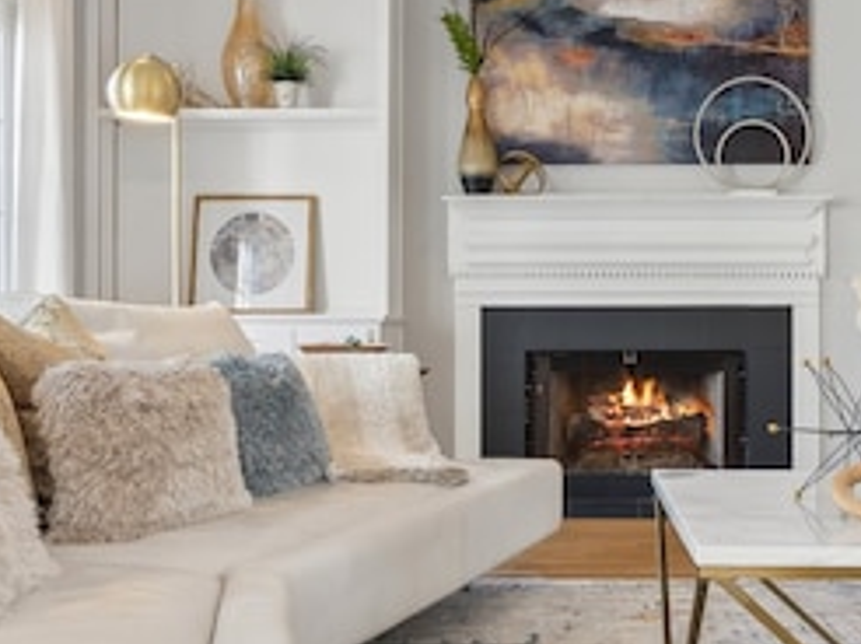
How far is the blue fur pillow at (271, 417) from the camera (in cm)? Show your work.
Opposite edges: (258, 354), (292, 492)
Real size ≈ 30.7 cm
Size in the image = √((292 − 258)² + (492 − 354)²) = 142 px
Focal length ≈ 1210 px
Depth = focal length × real size ÷ size in the image = 1210 × 30.7 ÷ 142 = 261.6 cm
